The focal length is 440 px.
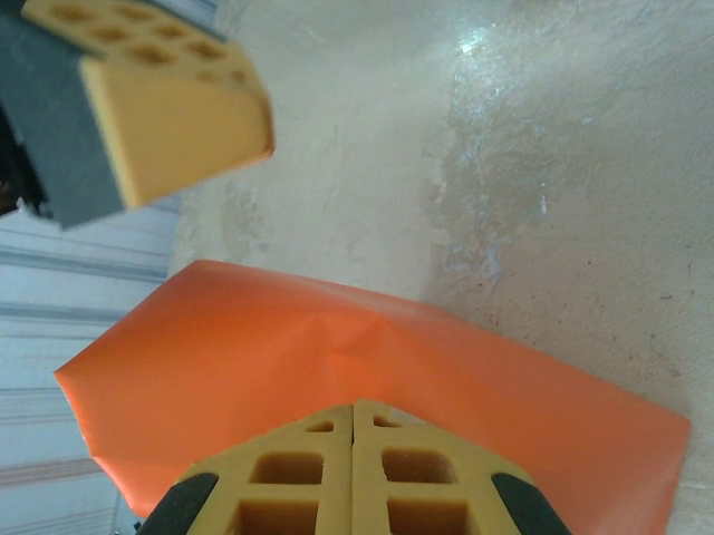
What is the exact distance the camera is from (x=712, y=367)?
0.17m

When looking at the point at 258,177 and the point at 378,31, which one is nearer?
the point at 378,31

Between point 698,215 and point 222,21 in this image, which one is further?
point 222,21

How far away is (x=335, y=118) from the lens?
387 mm

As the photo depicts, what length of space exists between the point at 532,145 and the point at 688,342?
12.3cm

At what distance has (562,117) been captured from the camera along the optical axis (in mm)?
230

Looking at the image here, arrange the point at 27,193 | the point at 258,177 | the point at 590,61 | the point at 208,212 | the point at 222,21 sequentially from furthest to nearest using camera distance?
the point at 222,21, the point at 208,212, the point at 258,177, the point at 590,61, the point at 27,193

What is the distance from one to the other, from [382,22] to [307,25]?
0.415 ft

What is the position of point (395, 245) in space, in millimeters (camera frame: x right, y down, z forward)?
(29, -13, 310)

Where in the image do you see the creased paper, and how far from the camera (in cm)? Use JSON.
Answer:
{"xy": [336, 336], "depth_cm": 13.1}

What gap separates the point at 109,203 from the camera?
11.1 cm

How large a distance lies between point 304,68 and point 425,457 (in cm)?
44.1

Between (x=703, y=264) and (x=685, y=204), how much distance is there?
2.7 centimetres

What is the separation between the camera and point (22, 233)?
578 millimetres

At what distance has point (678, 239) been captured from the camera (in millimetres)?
184

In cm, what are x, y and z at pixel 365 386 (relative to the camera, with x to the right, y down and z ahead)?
(0.3, 3.4, 12.1)

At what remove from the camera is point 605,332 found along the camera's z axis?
201mm

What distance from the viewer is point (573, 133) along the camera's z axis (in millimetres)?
225
